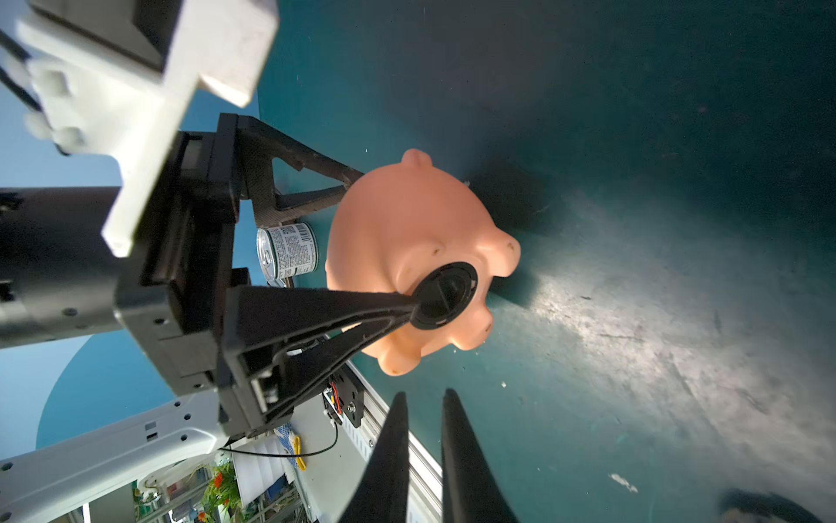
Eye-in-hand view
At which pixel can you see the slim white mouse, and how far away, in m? I don't see the slim white mouse anywhere in the frame.
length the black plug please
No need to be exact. Estimated 0.04 m.
